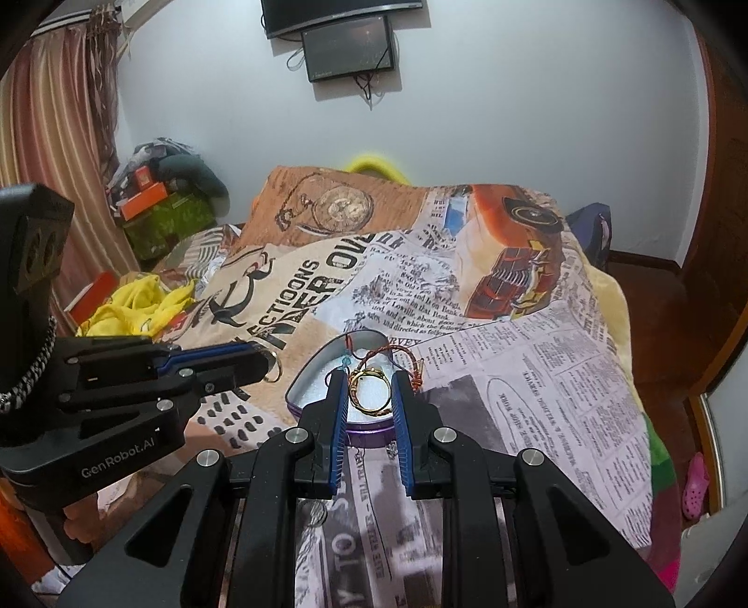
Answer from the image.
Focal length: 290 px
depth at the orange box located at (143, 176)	104.8 cm
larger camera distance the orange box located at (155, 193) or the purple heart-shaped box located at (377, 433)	the orange box
